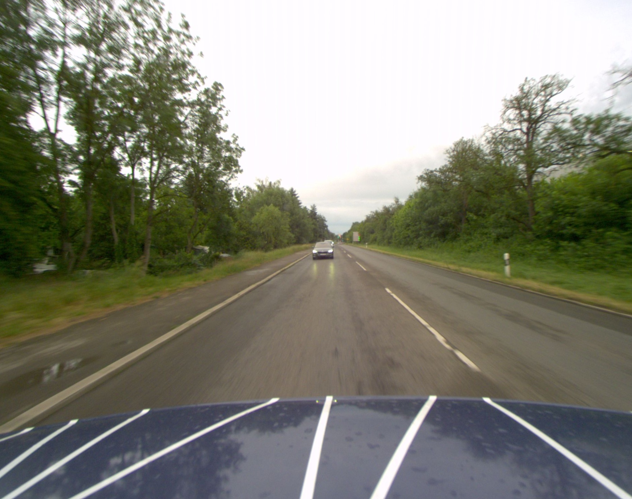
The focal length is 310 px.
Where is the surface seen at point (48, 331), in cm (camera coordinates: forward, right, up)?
(559, -462, -141)

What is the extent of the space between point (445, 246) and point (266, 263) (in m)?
18.2

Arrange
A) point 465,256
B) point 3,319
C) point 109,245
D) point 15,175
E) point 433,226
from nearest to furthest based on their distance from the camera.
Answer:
point 3,319 < point 15,175 < point 465,256 < point 109,245 < point 433,226

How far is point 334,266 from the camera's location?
1919 cm

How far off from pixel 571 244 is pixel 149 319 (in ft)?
59.9

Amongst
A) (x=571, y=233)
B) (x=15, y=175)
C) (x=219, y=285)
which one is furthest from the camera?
(x=571, y=233)

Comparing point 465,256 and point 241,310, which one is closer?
point 241,310

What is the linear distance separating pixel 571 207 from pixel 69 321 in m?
17.5

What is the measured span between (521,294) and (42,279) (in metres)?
17.0

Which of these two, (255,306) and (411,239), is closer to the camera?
(255,306)

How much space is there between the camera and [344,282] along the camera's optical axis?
11945 millimetres

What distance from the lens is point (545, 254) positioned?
13835mm

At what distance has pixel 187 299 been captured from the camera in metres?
8.77

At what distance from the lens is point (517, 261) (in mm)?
16192

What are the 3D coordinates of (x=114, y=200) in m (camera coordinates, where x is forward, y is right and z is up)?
(23.82, -15.14, 3.72)

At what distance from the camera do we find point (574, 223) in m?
13.6

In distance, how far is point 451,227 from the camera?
2989 centimetres

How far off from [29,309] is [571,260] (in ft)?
59.2

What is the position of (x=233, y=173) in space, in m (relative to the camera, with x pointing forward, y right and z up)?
(21.95, -5.80, 5.40)

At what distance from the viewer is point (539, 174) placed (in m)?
18.5

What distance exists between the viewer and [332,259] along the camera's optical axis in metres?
25.8

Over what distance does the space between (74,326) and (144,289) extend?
371 cm

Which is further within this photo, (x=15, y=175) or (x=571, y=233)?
(x=571, y=233)
